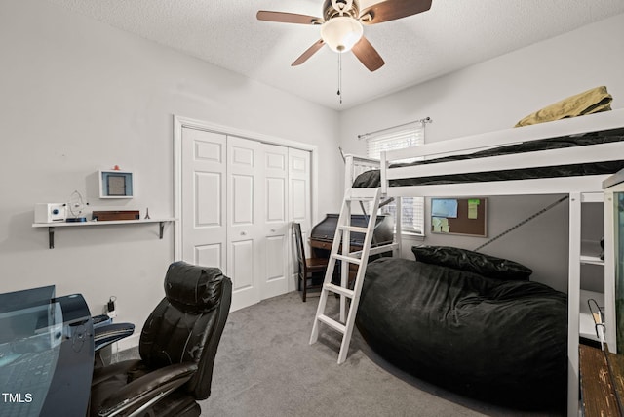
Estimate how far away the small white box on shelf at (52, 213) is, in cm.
188.3
